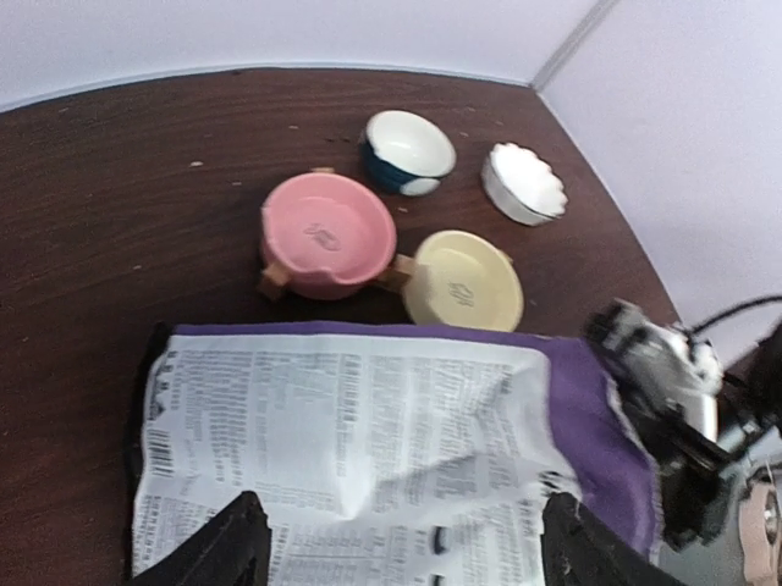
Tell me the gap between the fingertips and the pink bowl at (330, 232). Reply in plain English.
I estimate 346 mm.

